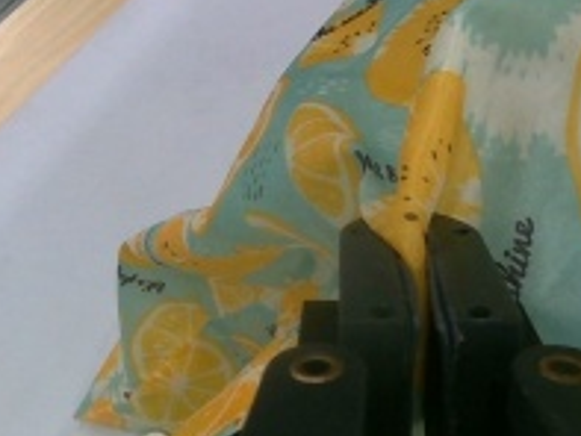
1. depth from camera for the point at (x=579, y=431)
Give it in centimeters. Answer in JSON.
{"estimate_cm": 5.8}
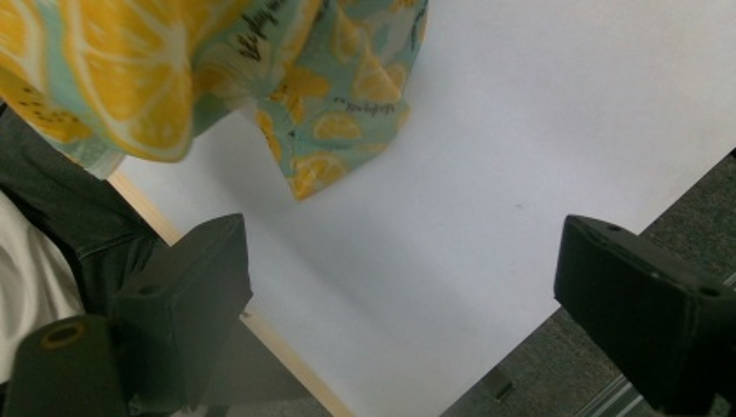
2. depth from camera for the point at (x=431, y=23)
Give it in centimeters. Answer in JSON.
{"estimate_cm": 28.2}
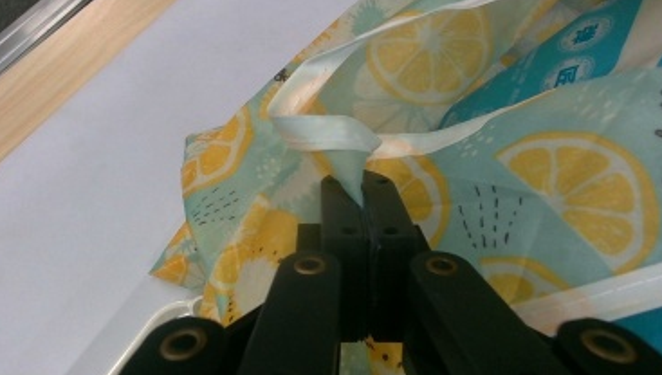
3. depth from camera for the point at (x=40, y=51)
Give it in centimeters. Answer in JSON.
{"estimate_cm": 33.8}
